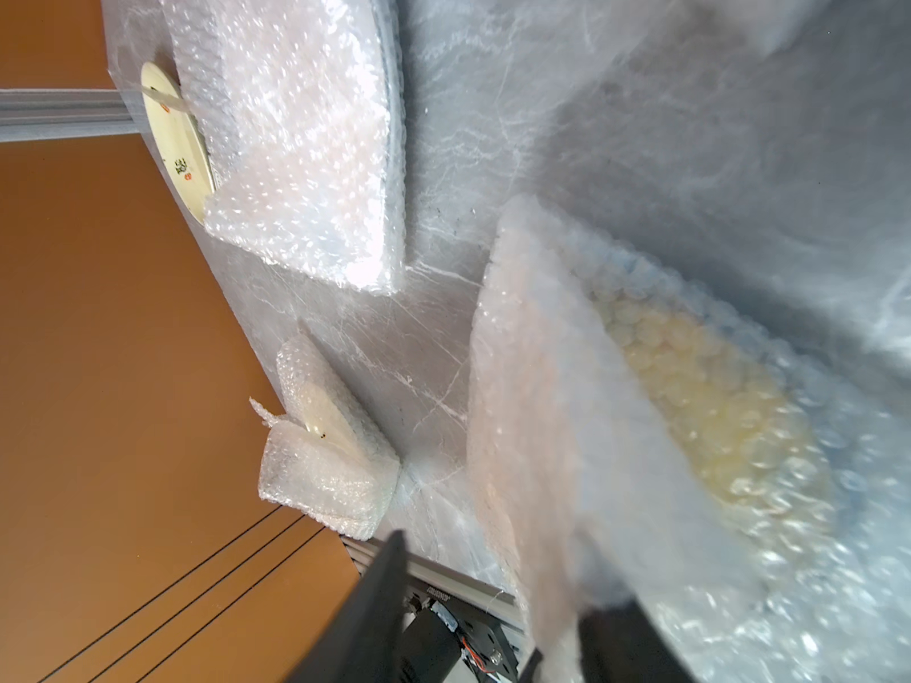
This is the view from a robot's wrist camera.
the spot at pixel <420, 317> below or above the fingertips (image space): above
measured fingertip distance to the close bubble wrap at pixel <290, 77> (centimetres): 21.8
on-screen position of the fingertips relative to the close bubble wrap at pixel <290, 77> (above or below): below
